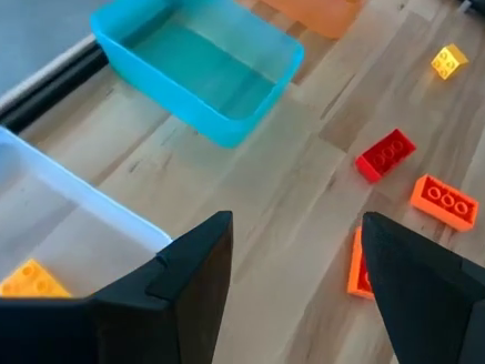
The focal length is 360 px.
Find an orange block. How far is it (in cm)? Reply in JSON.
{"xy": [440, 199], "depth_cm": 38.2}
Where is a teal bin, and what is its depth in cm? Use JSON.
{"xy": [205, 58], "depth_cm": 43.0}
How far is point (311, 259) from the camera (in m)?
0.348
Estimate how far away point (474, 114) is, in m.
0.475
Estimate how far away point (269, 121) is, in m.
0.409
